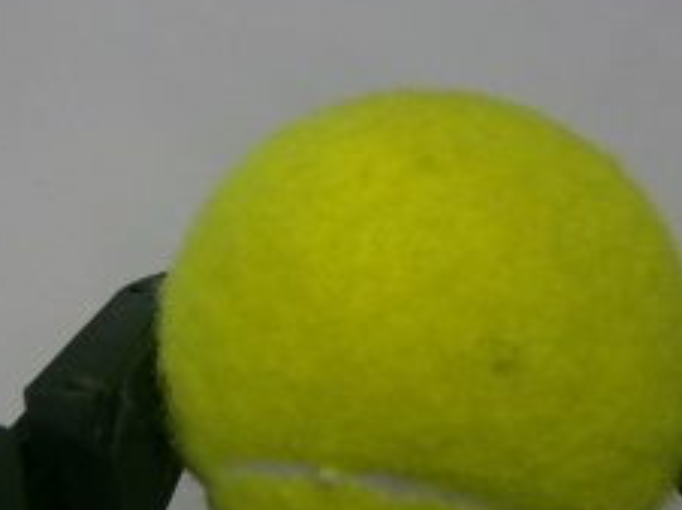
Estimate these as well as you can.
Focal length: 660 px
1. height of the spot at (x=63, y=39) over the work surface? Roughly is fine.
0 millimetres
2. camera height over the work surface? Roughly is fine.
177 millimetres
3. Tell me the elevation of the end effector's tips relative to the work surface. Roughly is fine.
71 millimetres
